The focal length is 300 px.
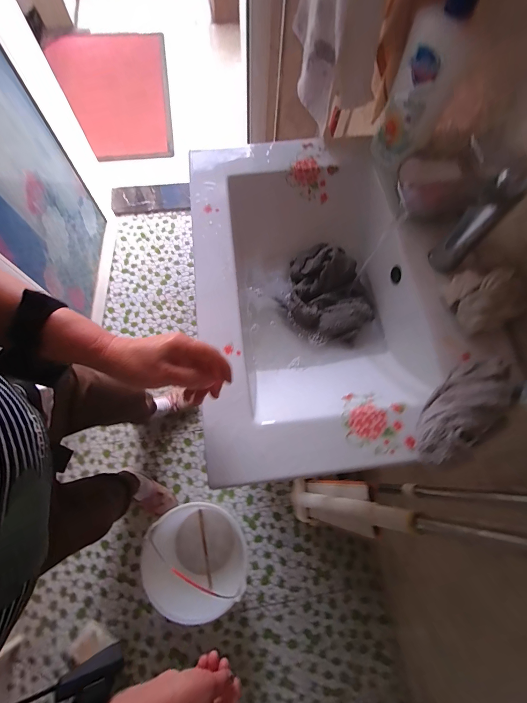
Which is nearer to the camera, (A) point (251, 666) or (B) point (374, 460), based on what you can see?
(B) point (374, 460)

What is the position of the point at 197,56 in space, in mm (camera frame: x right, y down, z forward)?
(-452, -2015, 2063)

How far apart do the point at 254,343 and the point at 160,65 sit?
98.39 inches

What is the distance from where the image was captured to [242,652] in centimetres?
99.4

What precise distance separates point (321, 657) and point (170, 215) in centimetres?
189.1

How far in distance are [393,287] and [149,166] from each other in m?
1.705

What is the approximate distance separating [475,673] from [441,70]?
1295 mm

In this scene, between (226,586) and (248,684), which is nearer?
(226,586)

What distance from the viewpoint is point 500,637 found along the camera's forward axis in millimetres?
726

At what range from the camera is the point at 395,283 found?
1.733ft

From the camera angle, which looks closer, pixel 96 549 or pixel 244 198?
pixel 244 198

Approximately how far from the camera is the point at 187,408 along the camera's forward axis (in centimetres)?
120.4

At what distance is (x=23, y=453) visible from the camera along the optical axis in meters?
0.225

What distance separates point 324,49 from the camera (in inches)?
20.57

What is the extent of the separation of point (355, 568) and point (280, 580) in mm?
264

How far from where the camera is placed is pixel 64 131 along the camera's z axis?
4.671 feet

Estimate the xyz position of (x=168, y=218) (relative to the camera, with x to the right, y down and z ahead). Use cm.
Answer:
(-47.6, -66.4, 151.2)

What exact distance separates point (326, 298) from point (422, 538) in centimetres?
87.7

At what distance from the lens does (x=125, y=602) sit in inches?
40.31

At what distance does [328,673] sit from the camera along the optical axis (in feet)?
3.247

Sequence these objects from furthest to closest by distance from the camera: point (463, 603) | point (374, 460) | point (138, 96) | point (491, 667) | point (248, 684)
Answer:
1. point (138, 96)
2. point (248, 684)
3. point (463, 603)
4. point (491, 667)
5. point (374, 460)

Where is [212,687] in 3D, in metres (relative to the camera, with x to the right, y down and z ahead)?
(-0.067, 0.438, 0.395)

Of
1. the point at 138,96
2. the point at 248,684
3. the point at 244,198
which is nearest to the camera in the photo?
the point at 244,198
